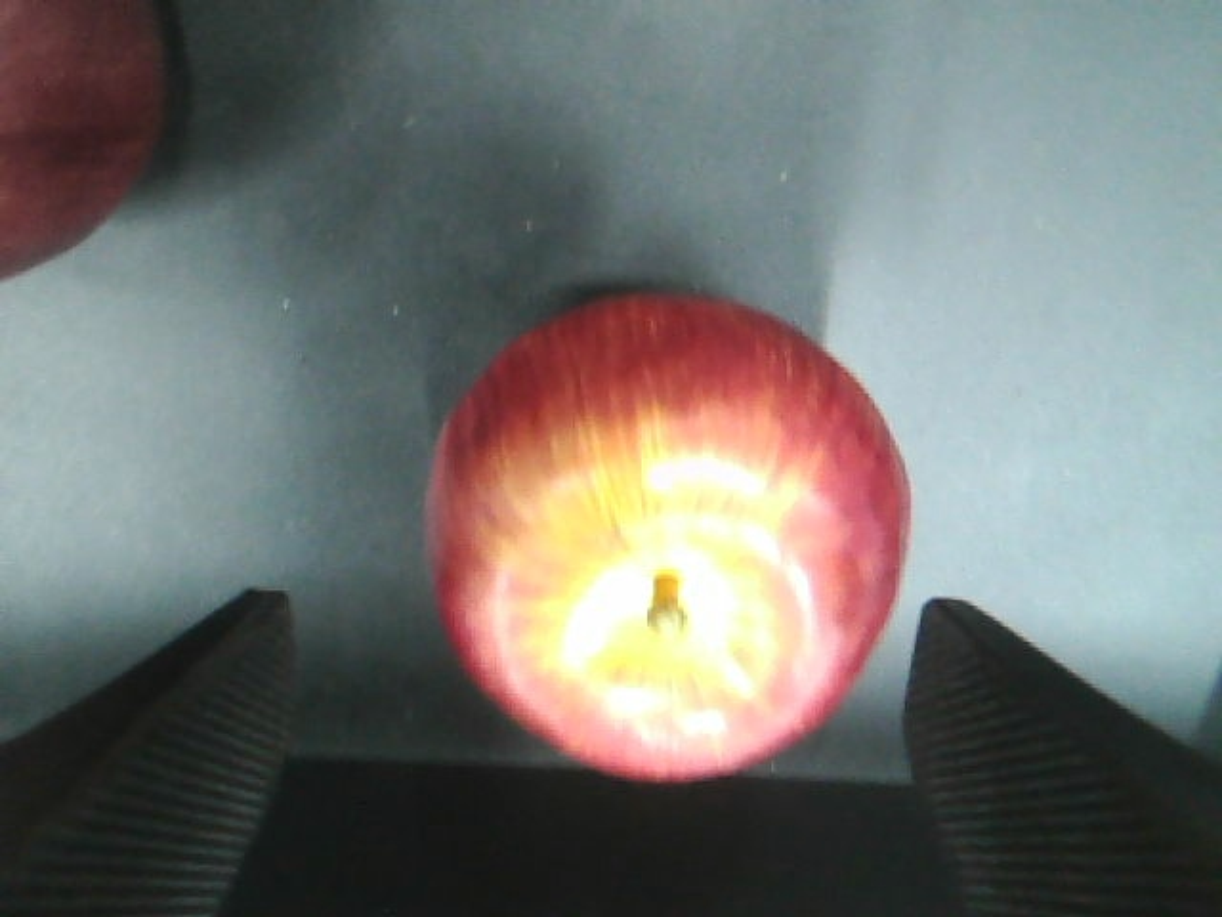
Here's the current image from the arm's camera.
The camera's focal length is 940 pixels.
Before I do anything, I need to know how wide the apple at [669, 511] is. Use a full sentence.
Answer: Side to side, the width of the apple at [669, 511] is about 7.4 centimetres.
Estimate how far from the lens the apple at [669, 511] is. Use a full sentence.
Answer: Measured from the camera, the apple at [669, 511] is 13.1 centimetres away.
